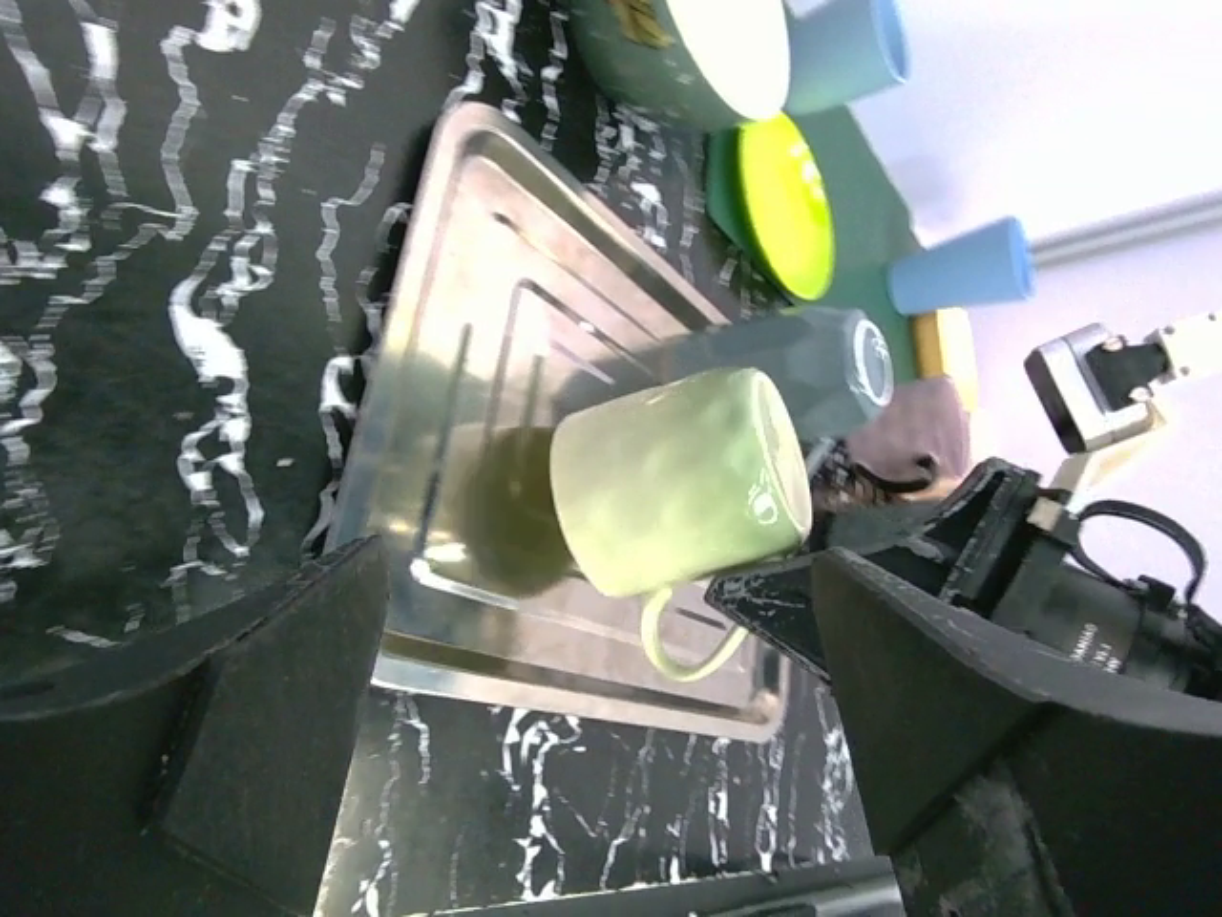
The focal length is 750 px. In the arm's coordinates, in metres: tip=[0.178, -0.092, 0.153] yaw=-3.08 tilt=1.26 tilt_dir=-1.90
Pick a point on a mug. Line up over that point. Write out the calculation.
Mug: pixel (680, 486)
Going straight down, the gripper lands at: (254, 580)
Error right in the image: about 0.117 m
Error up in the image: about 0.039 m
Image right, in the arm's axes = (cos(yaw), sin(yaw)) = (cos(-3.08), sin(-3.08)) = (-0.998, -0.062)
Image up, in the arm's axes = (-sin(yaw), cos(yaw)) = (0.062, -0.998)
Move = error right * image right + error up * image up = 0.117 * (-0.998, -0.062) + 0.039 * (0.062, -0.998) = (-0.114, -0.046) m
Goal = tip + move = (0.178, -0.092) + (-0.114, -0.046) = (0.064, -0.138) m
Length of the move = sqrt((-0.114)^2 + (-0.046)^2) = 0.123 m
Lined up before moving (within 0.02 m)? 0.123 >= 0.02, so no
